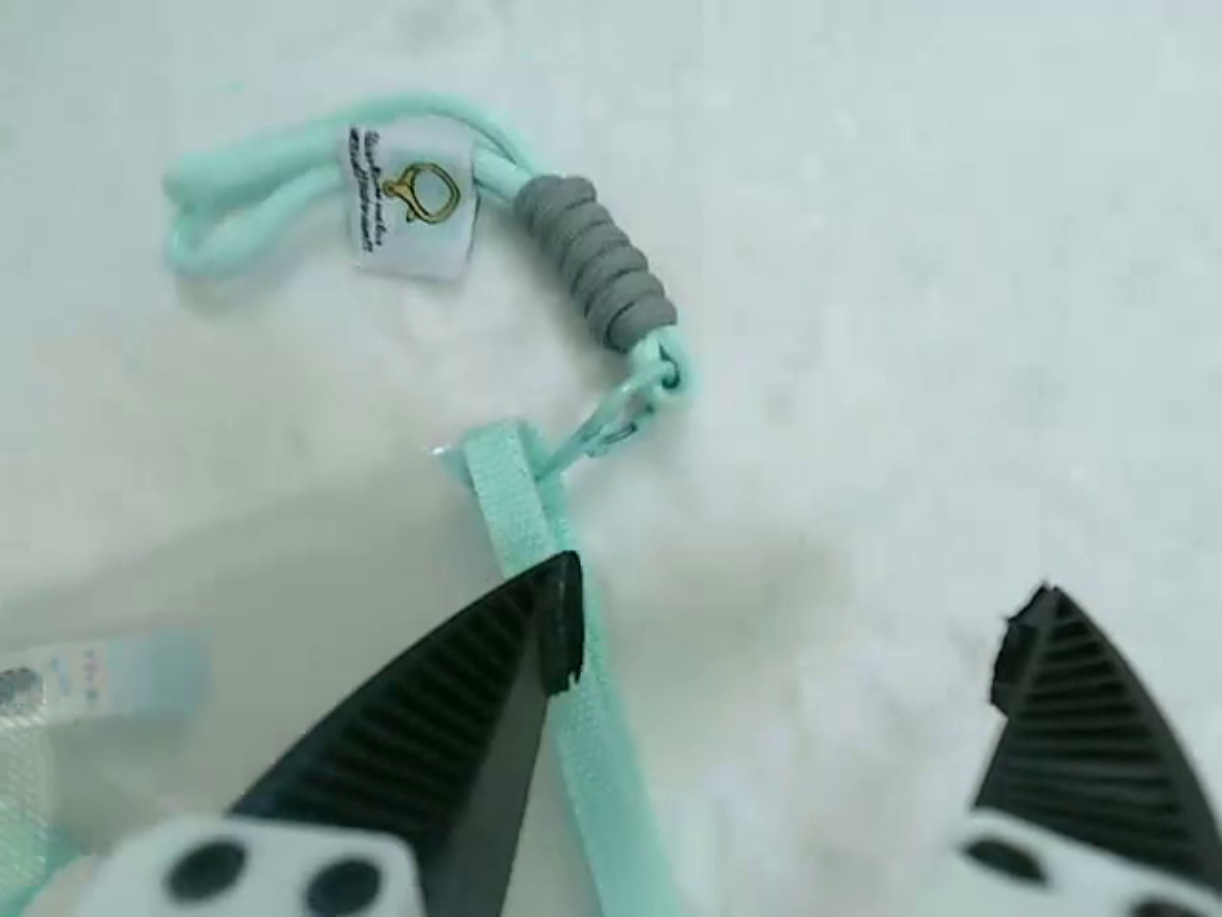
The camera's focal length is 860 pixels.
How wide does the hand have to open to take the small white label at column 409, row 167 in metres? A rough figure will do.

Around 0.03 m.

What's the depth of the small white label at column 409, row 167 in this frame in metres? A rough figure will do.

Around 0.19 m.

